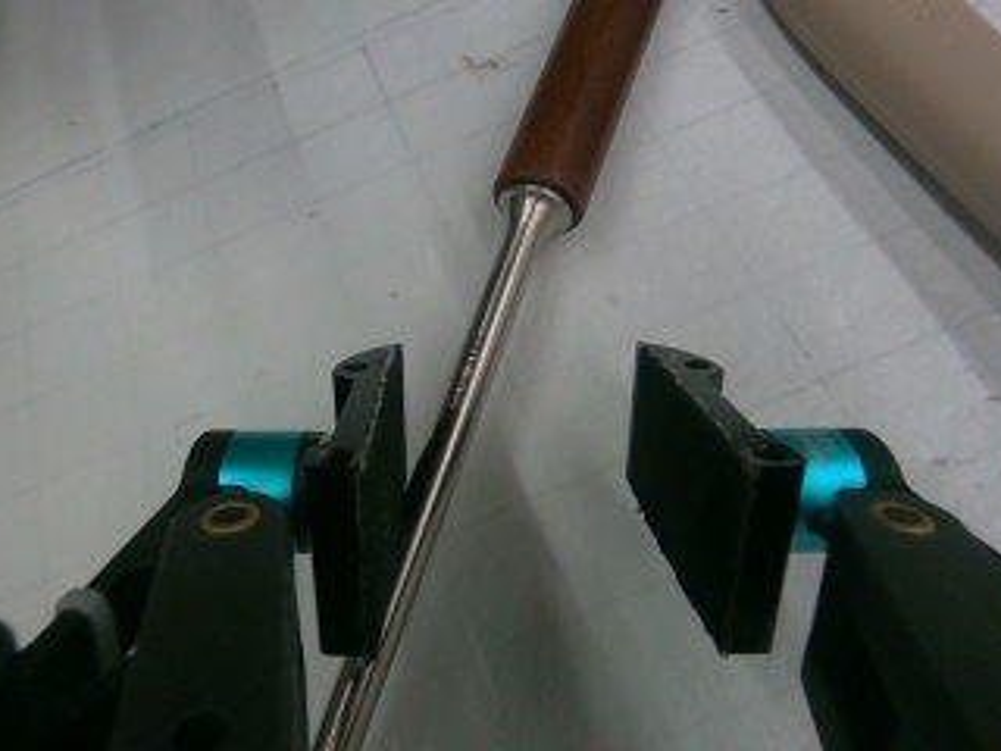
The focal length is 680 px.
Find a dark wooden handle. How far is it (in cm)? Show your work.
Position in the image: (574, 117)
Edges: (538, 84), (617, 113)
Span in the image = sqrt((617 - 538)**2 + (113 - 84)**2) = 84 px
Physical span ~ 1.6 cm
Depth = focal length * physical span / span in the image = 680 * 1.6 / 84 = 13.0 cm
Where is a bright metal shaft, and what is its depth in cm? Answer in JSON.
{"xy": [536, 211], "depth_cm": 11.9}
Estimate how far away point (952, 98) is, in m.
0.11
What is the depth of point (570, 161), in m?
0.12
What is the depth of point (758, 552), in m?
0.07
